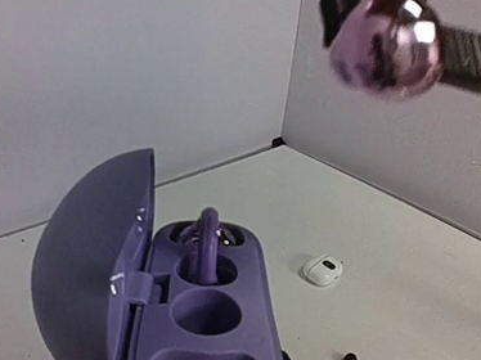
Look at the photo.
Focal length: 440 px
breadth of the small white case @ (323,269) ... 5.0 centimetres
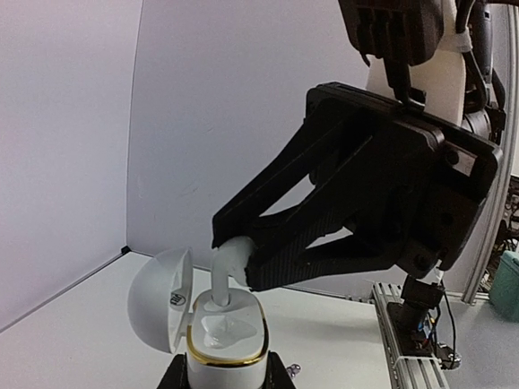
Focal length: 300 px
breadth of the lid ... 2.0 centimetres
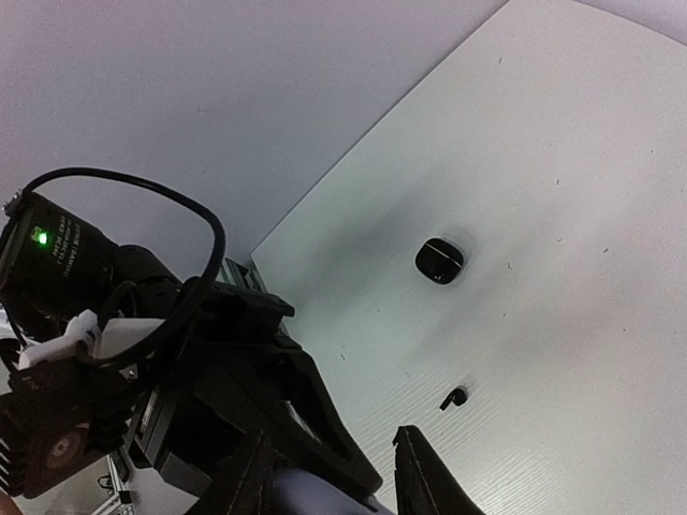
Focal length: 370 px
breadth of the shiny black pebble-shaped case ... 5.0 centimetres
